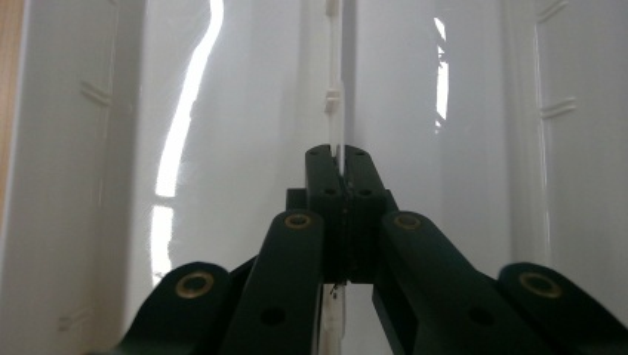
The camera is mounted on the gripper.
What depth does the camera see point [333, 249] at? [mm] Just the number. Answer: 87
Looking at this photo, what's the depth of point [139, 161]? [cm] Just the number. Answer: 17.0
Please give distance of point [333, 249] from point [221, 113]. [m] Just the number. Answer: 0.116
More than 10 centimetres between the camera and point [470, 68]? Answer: Yep
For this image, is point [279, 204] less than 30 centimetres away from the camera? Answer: Yep
